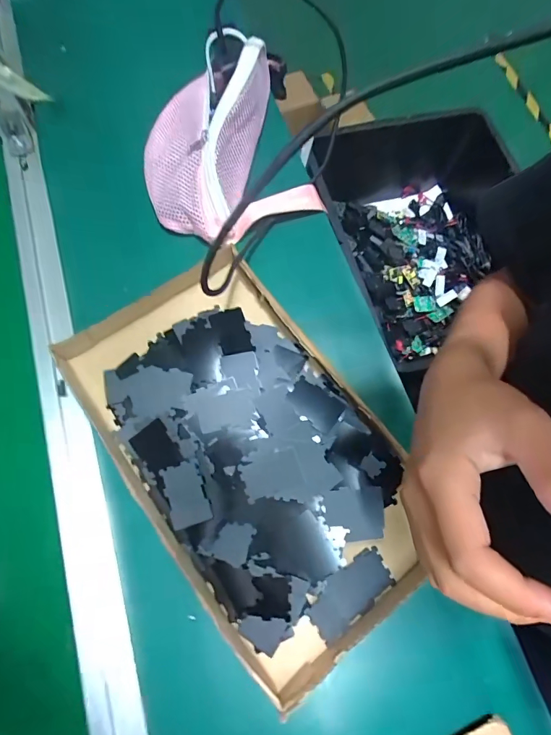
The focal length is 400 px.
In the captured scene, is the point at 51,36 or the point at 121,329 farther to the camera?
the point at 51,36

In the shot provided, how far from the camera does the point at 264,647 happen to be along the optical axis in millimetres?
319

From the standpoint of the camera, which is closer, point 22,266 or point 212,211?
point 212,211

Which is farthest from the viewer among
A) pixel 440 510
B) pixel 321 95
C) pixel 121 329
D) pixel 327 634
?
pixel 321 95

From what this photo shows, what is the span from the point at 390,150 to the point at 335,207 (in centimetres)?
16.2

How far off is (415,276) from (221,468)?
735 millimetres

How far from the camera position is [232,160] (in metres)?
0.432

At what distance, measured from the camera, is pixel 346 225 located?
94.3cm

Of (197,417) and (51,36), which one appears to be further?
(51,36)

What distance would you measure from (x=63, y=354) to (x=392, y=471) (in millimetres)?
319

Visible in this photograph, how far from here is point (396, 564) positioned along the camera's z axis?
1.129 feet

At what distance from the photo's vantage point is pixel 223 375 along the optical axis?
0.382 metres

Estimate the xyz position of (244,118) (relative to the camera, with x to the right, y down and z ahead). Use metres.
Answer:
(-0.033, -0.265, 0.428)

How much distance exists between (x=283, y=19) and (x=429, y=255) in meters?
0.608

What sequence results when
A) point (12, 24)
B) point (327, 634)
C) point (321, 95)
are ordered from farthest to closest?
point (321, 95)
point (12, 24)
point (327, 634)

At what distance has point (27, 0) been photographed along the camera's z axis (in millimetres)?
519

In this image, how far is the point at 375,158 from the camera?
2.920 feet

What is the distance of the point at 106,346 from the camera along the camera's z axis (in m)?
0.394

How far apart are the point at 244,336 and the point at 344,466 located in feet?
0.519

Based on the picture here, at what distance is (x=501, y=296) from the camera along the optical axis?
0.379m

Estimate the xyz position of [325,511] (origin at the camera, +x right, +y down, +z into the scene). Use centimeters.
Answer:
(4.3, 12.3, 34.4)

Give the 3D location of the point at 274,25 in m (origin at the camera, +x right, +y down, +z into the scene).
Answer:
(-0.001, -0.412, 0.486)

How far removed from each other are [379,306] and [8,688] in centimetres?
81.5
